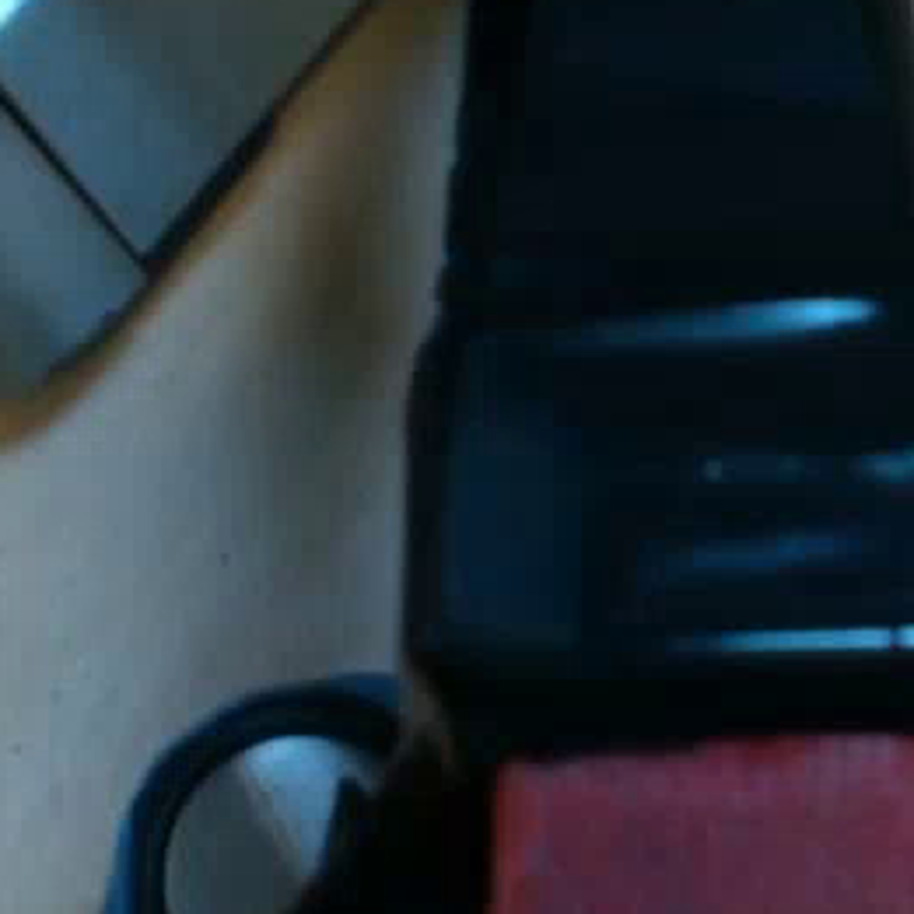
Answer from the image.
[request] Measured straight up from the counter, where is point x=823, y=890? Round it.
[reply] About 12 cm.
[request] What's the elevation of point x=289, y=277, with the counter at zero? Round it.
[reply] About 0 cm.
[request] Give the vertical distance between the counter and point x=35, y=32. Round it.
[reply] About 5 cm.
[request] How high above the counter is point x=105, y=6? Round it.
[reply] About 4 cm.
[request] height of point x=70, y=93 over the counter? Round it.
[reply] About 4 cm.
